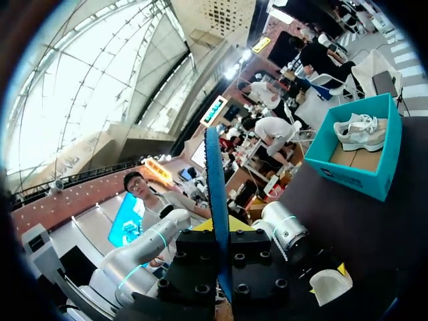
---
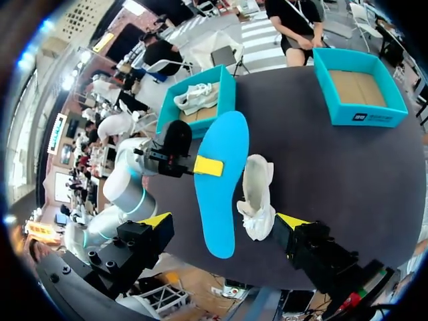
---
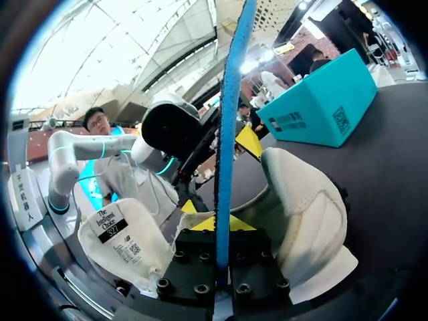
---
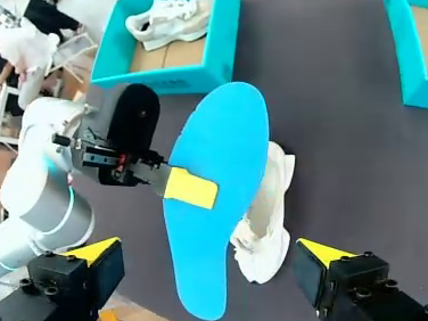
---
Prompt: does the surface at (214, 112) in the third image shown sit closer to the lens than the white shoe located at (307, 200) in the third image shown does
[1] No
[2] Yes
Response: 1

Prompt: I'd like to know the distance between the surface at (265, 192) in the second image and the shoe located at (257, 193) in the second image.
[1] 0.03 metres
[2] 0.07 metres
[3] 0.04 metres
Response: 2

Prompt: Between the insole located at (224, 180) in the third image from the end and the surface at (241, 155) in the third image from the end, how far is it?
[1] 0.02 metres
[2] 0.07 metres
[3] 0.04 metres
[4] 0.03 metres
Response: 3

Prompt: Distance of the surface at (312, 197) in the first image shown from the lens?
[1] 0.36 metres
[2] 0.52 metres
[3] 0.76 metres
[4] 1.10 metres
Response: 2

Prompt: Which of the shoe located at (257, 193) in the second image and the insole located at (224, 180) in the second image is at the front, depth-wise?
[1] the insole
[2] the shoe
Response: 1

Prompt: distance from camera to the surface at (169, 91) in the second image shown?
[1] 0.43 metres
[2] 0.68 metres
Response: 2

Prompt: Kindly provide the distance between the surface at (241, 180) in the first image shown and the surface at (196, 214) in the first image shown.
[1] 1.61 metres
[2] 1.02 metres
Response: 1

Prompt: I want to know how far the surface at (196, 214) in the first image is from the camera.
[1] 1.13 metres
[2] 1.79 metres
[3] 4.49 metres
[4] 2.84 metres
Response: 1

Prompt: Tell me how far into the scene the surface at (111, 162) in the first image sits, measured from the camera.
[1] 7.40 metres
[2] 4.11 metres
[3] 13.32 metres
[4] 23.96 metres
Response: 2

